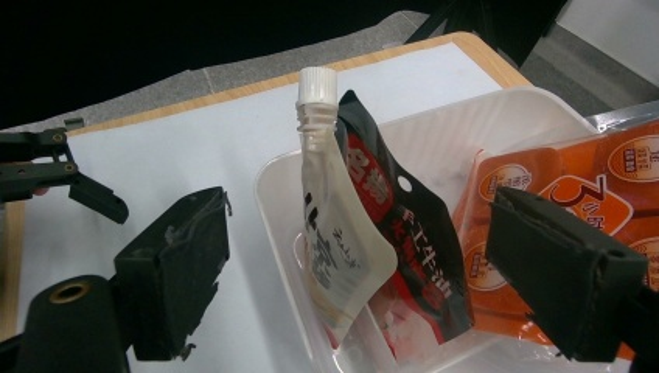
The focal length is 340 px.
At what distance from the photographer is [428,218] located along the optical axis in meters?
0.14

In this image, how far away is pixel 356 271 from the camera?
12.3 cm

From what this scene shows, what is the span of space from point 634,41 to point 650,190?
1600 millimetres

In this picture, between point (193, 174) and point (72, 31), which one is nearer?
point (193, 174)

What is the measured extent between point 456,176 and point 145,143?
0.31m

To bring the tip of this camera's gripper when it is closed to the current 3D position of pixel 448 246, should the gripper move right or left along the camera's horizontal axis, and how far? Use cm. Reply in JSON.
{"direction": "right", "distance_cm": 3.7}

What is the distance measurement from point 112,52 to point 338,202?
123.7 centimetres

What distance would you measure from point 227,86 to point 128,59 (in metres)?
0.35

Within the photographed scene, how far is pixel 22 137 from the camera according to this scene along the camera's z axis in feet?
0.69

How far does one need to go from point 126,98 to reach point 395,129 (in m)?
1.35

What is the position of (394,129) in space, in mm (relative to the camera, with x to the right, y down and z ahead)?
(46, -40, 237)

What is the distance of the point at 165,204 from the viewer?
300 mm

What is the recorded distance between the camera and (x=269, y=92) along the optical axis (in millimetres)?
383

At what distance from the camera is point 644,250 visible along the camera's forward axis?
0.16 metres

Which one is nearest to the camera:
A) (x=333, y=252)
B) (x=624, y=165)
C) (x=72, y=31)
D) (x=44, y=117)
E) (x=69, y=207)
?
(x=333, y=252)

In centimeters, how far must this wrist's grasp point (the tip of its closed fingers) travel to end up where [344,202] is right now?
0.5

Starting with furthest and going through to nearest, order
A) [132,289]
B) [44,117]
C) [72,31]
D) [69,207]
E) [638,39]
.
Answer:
[638,39], [44,117], [72,31], [69,207], [132,289]

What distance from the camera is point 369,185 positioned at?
6.97 inches

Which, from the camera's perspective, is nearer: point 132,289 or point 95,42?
point 132,289

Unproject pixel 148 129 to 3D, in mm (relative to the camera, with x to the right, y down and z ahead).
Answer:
(-187, -58, 348)

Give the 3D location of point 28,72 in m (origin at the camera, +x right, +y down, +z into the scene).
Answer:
(-0.893, -0.339, 1.000)

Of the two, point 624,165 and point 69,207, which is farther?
point 69,207

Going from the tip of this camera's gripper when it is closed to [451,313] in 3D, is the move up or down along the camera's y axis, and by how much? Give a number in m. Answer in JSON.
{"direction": "down", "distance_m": 0.047}

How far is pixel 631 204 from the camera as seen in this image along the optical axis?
0.575 feet

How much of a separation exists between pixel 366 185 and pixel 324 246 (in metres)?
0.05

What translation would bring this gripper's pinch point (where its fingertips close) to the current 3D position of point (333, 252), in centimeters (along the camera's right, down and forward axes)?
(-0.7, 2.0, 2.2)

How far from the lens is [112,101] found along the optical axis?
126.2 centimetres
